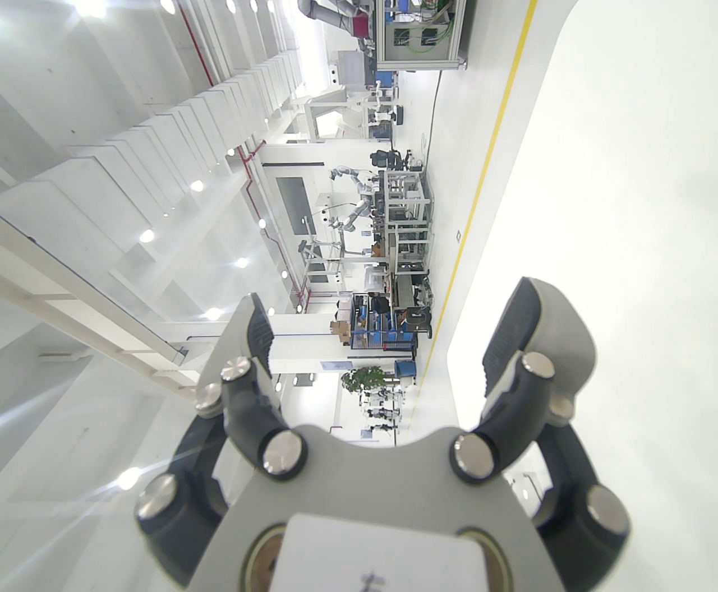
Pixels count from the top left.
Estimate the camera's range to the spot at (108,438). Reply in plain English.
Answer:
In this image, the depth of the spot at (108,438) is roughly 398.9 cm.
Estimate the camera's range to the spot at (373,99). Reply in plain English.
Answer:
In this image, the depth of the spot at (373,99) is roughly 601.8 cm.
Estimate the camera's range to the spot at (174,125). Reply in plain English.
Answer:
In this image, the depth of the spot at (174,125) is roughly 346.9 cm.
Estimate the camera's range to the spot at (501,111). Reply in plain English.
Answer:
In this image, the depth of the spot at (501,111) is roughly 188.2 cm.
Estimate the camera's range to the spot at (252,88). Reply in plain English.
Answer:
In this image, the depth of the spot at (252,88) is roughly 470.2 cm.
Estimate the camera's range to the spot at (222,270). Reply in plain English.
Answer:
In this image, the depth of the spot at (222,270) is roughly 563.2 cm.
